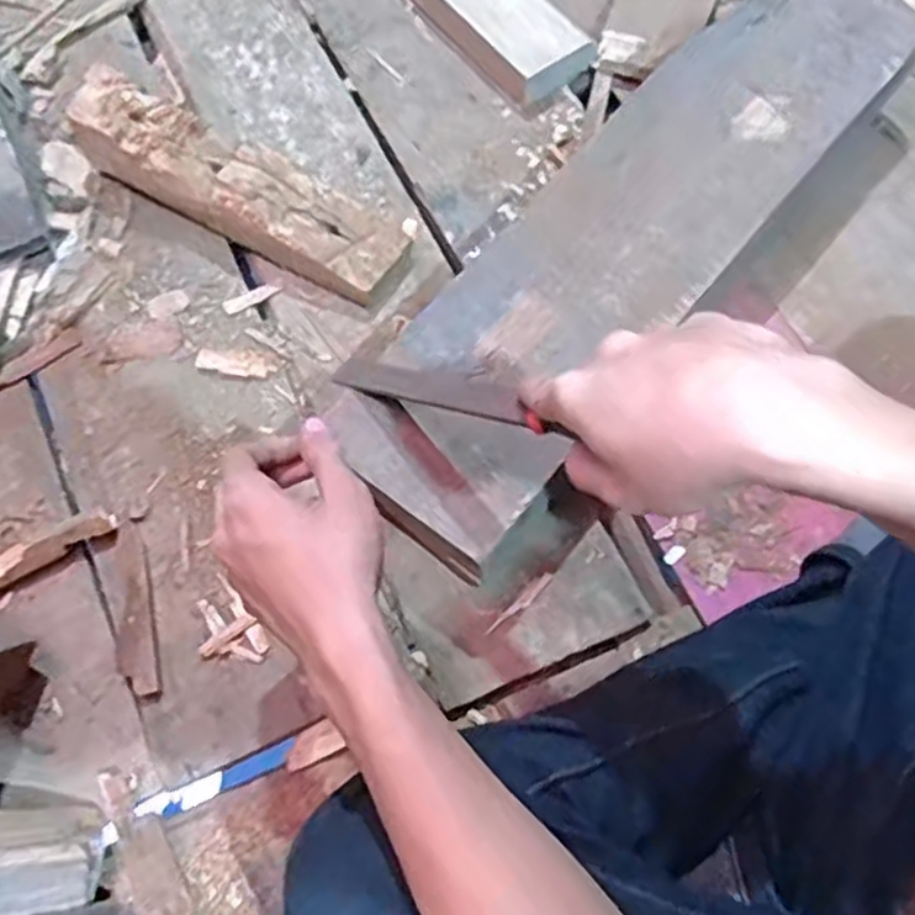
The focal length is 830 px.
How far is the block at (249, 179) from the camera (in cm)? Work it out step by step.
Endpoints: (70, 99), (397, 272)
Actual size ≈ 30.2 cm
Apparent size = √((397 − 70)² + (272 − 99)²) = 370 px
Distance from the camera = focal length × actual size ÷ apparent size = 830 × 30.2 ÷ 370 = 67.7 cm
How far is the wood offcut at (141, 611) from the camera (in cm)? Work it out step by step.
Endpoints: (124, 522), (141, 700)
Actual size ≈ 12.6 cm
Apparent size = √((141 − 124)² + (700 − 522)²) = 179 px
Distance from the camera = focal length × actual size ÷ apparent size = 830 × 12.6 ÷ 179 = 58.4 cm
